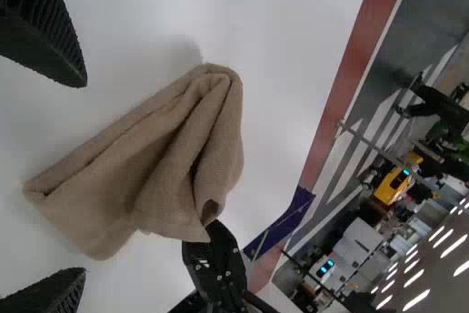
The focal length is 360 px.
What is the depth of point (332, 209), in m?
6.674
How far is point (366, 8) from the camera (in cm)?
248.8
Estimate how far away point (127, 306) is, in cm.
63.4
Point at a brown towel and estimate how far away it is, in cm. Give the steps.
Location: (159, 171)
Edge pixels: (74, 241), (240, 126)
Span in the image = √((240 - 74)² + (241 - 126)²) = 202 px
Real span ≈ 21.7 cm
Depth = focal length · real span / span in the image = 360 · 21.7 / 202 = 38.7 cm
